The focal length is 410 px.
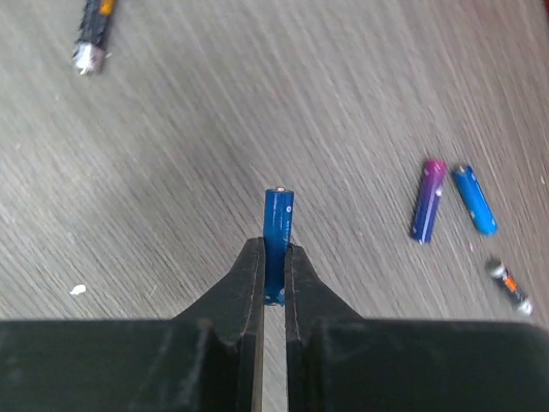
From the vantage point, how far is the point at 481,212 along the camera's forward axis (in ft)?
0.71

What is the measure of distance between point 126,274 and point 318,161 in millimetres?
100

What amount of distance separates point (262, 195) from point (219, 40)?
0.07 metres

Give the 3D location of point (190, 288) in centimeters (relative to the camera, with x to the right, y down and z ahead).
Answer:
(-3.8, 3.7, 18.3)

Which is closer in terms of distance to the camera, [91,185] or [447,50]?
[91,185]

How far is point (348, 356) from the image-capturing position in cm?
3.9

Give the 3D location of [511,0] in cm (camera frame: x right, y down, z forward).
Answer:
(12.8, -11.1, 21.2)

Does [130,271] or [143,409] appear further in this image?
[130,271]

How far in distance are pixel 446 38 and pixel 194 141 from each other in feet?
0.46

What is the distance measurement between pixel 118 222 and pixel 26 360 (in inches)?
5.65

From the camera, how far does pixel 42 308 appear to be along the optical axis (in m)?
0.17

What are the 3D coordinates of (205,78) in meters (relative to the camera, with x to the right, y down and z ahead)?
(-0.029, -0.054, 0.171)

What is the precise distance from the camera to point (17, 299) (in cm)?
16.2

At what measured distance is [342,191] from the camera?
0.652 feet

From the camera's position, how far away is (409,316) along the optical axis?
0.22 meters

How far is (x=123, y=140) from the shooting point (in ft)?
0.54

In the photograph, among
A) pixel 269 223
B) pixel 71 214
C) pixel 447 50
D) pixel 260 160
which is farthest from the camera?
pixel 447 50

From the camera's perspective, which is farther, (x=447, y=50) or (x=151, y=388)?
(x=447, y=50)

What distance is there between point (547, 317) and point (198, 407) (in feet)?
0.94

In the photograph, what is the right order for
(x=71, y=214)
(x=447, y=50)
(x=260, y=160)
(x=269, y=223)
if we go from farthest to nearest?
(x=447, y=50), (x=260, y=160), (x=71, y=214), (x=269, y=223)

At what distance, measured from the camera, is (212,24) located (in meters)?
0.17

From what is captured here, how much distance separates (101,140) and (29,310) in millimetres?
74

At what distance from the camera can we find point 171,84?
167 millimetres
